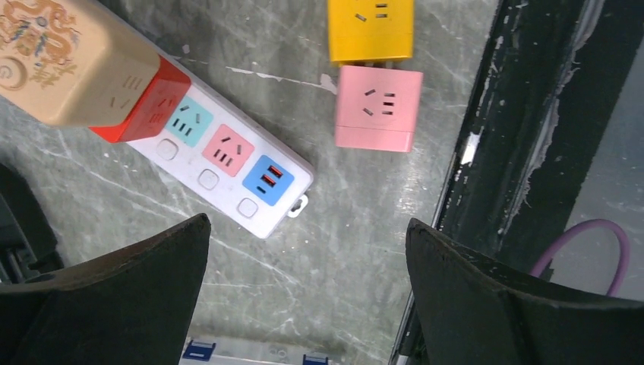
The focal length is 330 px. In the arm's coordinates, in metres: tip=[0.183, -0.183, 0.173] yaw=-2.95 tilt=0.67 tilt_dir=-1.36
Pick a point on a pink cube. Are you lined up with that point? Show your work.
Pink cube: at (379, 91)
Going straight down, the gripper lands at: (319, 165)
Offset right in the image ≈ 0.045 m
Offset up in the image ≈ 0.064 m
Image right, in the arm's axes = (cos(yaw), sin(yaw)) = (cos(-2.95), sin(-2.95)) = (-0.982, -0.190)
Image up, in the arm's axes = (-sin(yaw), cos(yaw)) = (0.190, -0.982)
Move = offset right · image right + offset up · image up = 0.045 · (-0.982, -0.190) + 0.064 · (0.190, -0.982) = (-0.032, -0.071) m
New position = tip + move = (0.183, -0.183) + (-0.032, -0.071) = (0.151, -0.254) m
Length of the move = √((-0.032)² + (-0.071)²) = 0.078 m
Lined up (within 0.02 m)? 0.078 ≥ 0.02, so no
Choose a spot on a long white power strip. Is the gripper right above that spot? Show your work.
Long white power strip: at (213, 148)
Going straight down, the gripper lands at: (319, 165)
Offset right in the image ≈ -0.088 m
Offset up in the image ≈ 0.018 m
Image right, in the arm's axes = (cos(yaw), sin(yaw)) = (cos(-2.95), sin(-2.95)) = (-0.982, -0.190)
Image up, in the arm's axes = (-sin(yaw), cos(yaw)) = (0.190, -0.982)
Move = offset right · image right + offset up · image up = -0.088 · (-0.982, -0.190) + 0.018 · (0.190, -0.982) = (0.090, -0.001) m
New position = tip + move = (0.183, -0.183) + (0.090, -0.001) = (0.273, -0.184) m
Length of the move = √(0.090² + (-0.001)²) = 0.090 m
Lined up (within 0.02 m)? 0.090 ≥ 0.02, so no
